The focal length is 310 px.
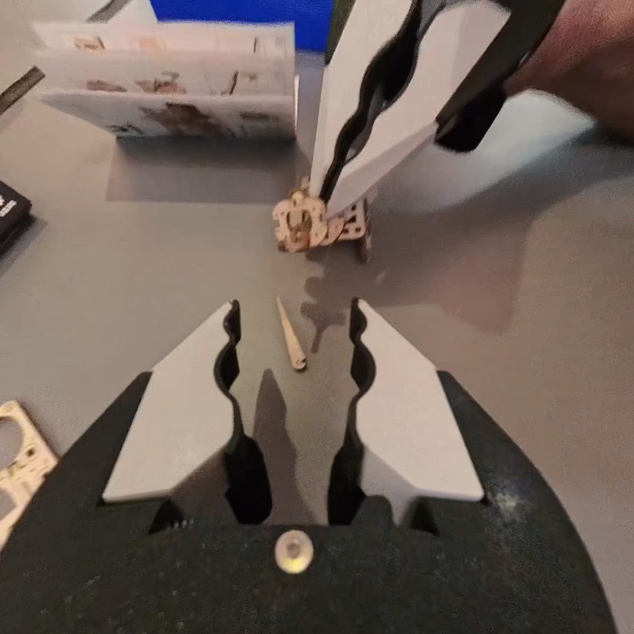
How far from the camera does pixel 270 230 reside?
0.240m

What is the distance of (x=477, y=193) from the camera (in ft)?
0.878

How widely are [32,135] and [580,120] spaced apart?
51.2 centimetres

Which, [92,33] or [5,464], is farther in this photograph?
[92,33]

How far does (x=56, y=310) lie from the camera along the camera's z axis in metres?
0.199

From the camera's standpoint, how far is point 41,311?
0.198 m

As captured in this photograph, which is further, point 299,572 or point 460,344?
point 460,344

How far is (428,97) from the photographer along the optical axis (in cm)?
14.1

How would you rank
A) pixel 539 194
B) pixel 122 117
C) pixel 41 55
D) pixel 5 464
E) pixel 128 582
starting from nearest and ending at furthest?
1. pixel 128 582
2. pixel 5 464
3. pixel 41 55
4. pixel 122 117
5. pixel 539 194

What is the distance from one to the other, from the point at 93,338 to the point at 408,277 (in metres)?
0.216

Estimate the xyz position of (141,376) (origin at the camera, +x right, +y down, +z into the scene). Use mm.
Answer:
(-52, 18, 87)

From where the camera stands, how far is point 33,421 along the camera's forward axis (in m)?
0.165

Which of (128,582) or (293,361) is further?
(293,361)

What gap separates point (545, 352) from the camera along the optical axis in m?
0.205

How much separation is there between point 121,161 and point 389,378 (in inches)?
11.82

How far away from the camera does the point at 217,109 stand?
21.2 cm

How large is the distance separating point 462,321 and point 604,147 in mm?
234

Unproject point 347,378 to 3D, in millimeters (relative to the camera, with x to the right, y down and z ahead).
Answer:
(18, 39, 189)

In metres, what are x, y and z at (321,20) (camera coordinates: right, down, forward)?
(0.003, -0.292, 0.330)

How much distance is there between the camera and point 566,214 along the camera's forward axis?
261 millimetres

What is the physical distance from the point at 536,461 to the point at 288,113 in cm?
26.4

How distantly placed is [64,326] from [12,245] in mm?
89

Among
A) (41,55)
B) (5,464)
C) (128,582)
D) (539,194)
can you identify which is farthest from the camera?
(539,194)
